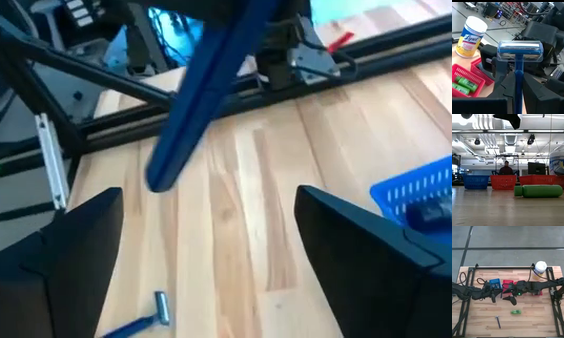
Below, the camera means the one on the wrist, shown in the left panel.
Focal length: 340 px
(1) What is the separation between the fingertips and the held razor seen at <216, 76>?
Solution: I'd put it at 46 millimeters.
